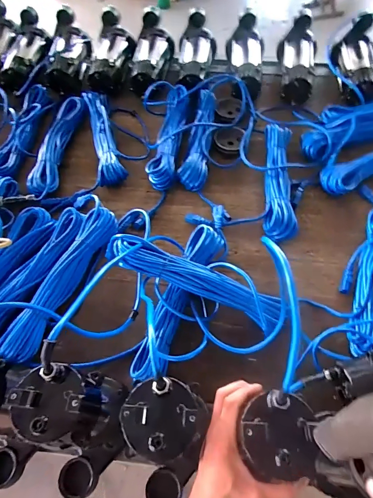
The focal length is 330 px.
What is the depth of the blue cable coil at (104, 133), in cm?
90.3
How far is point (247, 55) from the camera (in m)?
0.93
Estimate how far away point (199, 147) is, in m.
0.86
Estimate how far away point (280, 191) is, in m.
0.78
